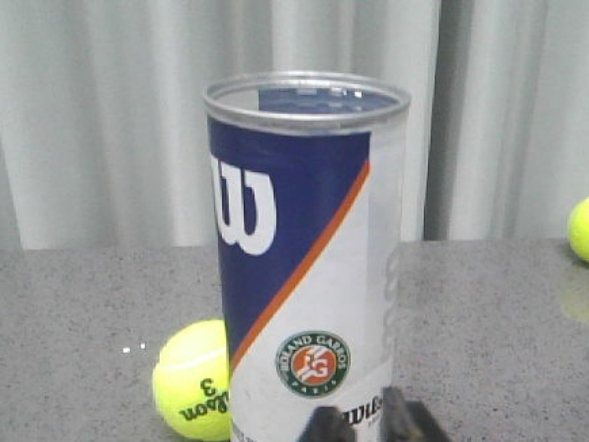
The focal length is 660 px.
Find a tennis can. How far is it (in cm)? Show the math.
Position in the image: (305, 292)
Opposite edges: (222, 298), (393, 309)
Size in the image = √((393 − 222)² + (309 − 298)²) = 171 px
True size ≈ 6.6 cm
Distance = focal length × true size ÷ size in the image = 660 × 6.6 ÷ 171 = 25.5 cm
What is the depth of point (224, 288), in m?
0.258
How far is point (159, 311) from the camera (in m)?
0.519
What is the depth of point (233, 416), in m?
0.285
